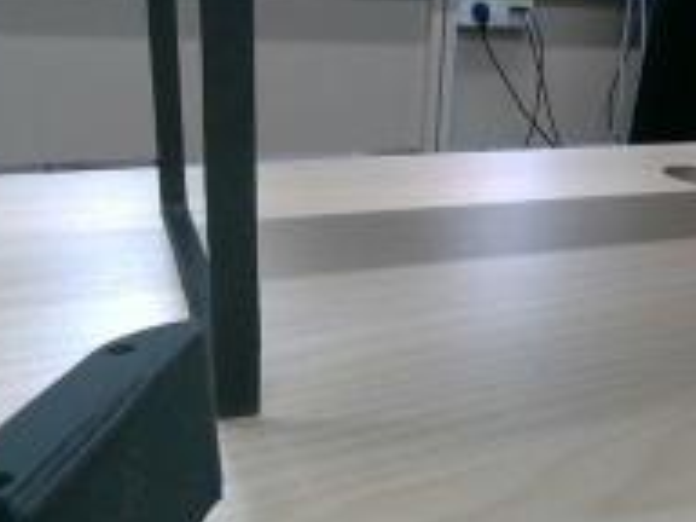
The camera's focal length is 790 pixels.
1. what depth is the spot at pixel x=563, y=299 at
26.7 centimeters
2. distance from camera to the spot at pixel x=306, y=201?
36.7 centimeters
3. Please tell me the depth of the spot at pixel x=538, y=389 as seen from the camera.
21.0 centimeters
4. Give me the range from the camera to the spot at pixel x=425, y=270.
29.0 centimeters
5. What's the camera depth reading for the spot at pixel x=81, y=106?
140.0 centimeters
6. Tell me the distance from the camera to the spot at pixel x=632, y=389.
20.9 centimeters
